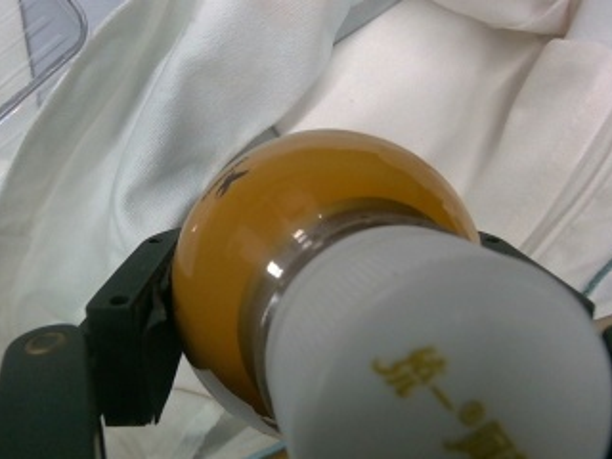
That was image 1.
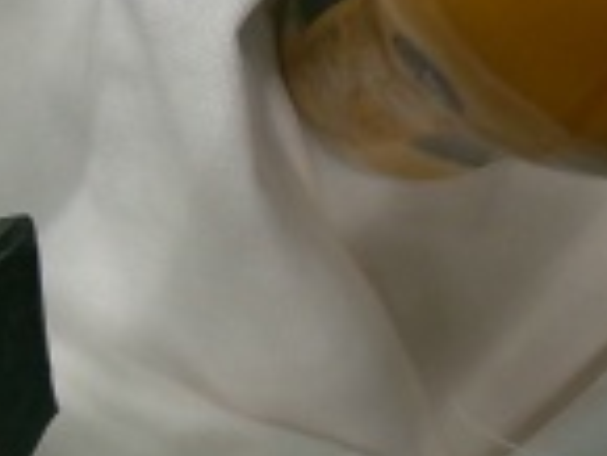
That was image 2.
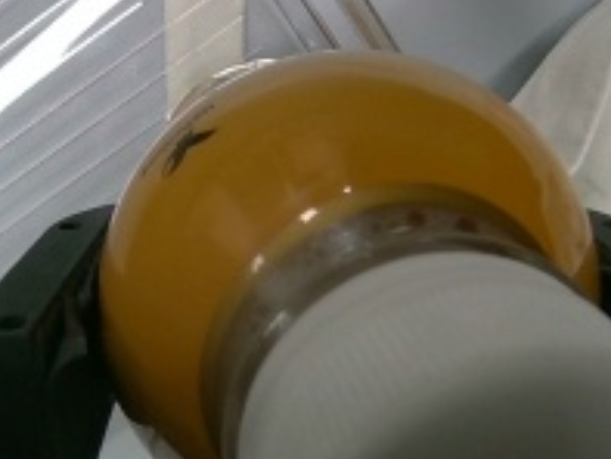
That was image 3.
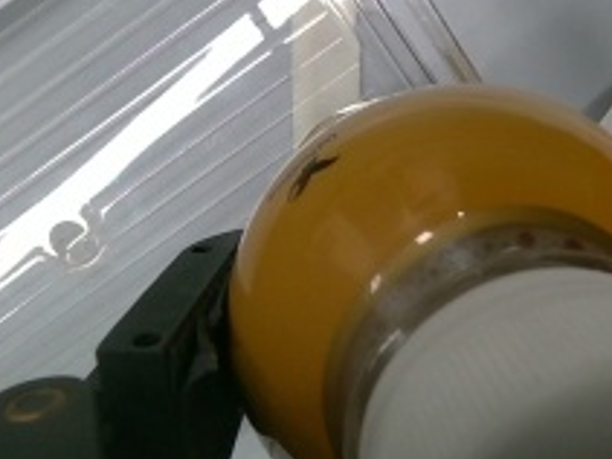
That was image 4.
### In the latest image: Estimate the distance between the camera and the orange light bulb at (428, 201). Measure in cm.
7.2

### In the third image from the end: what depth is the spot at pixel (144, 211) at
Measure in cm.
16.5

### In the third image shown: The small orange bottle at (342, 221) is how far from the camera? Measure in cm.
6.9

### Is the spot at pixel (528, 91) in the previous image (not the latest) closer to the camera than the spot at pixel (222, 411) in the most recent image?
Nope

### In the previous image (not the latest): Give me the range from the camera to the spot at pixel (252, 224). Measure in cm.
7.2

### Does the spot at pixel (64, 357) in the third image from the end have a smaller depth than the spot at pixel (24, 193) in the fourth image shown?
Yep

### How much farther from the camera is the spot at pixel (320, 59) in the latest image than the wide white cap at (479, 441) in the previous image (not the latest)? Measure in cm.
16.9

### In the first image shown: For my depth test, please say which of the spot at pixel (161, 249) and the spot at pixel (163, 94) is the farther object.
spot at pixel (163, 94)

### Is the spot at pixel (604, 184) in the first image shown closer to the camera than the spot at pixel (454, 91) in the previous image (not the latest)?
Nope

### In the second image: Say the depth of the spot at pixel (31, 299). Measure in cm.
9.6

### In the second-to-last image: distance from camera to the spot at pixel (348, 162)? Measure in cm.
7.3

